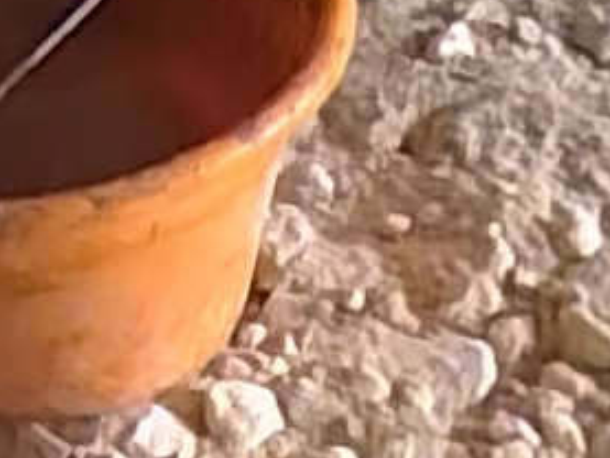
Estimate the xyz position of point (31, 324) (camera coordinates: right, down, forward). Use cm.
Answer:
(-10.8, 3.8, 61.8)

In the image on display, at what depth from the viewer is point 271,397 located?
0.688 meters

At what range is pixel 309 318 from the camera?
0.729 m

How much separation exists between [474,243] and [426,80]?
15.8 cm

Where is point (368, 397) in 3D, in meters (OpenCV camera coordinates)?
(0.028, 0.074, 0.694)

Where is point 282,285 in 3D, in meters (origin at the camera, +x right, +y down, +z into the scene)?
(-0.010, 0.026, 0.743)

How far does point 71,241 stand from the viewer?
1.836ft

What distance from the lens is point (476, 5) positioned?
95.1 centimetres

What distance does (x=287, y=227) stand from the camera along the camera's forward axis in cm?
78.1

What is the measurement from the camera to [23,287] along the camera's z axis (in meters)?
0.593

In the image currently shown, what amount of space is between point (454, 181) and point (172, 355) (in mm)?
215

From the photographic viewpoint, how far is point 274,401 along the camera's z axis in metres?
0.686

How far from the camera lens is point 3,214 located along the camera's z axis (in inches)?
21.20

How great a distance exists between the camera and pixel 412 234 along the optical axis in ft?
2.560
